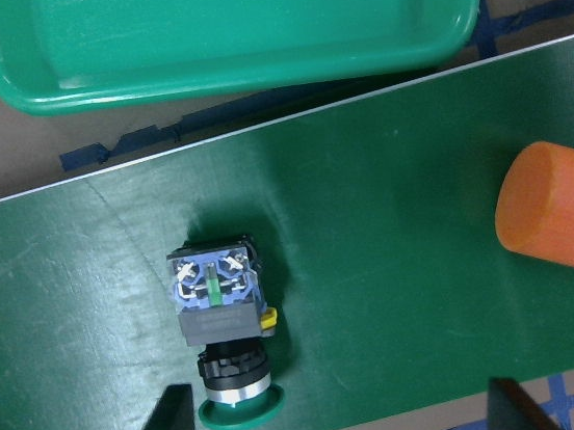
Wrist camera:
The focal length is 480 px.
How far does the camera sit from point (422, 64)? Use mm. Digits only. Answer: 243
Is the green button at pixel (222, 326) more distant from the camera than 400 millimetres? Write 1 for yes and 0 for no. Answer: 0
Point (434, 402) — depth? Use mm. Digits only. Answer: 228
Distance of point (129, 276) from the lens? Use mm. Digits only. Answer: 222
Please verify whether the lens is less than 300 millimetres from point (90, 367). Write 1 for yes and 0 for no. Answer: 1
Let me know whether point (485, 207) is farther from the camera than 500 millimetres. Write 1 for yes and 0 for no. Answer: 0
camera to point (500, 95) distance pls
Use mm. Digits only. Answer: 203
Range to point (540, 354)? Use mm. Digits only. Answer: 222
